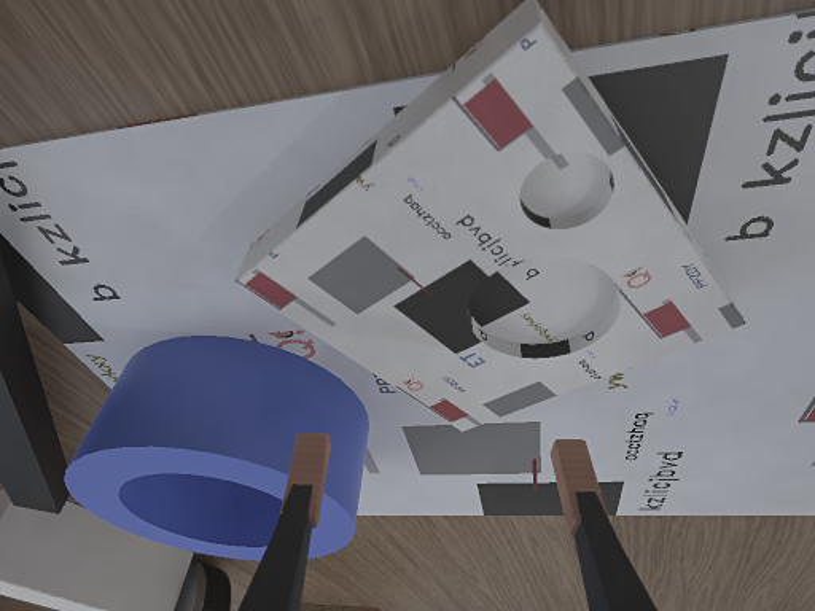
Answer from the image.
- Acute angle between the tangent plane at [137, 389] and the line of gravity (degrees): 0 deg
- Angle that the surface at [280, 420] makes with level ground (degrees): 90 deg
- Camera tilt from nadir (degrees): 47 deg
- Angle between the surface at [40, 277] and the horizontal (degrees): 0 deg
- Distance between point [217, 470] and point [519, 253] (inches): 5in
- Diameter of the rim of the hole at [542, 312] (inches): 2in
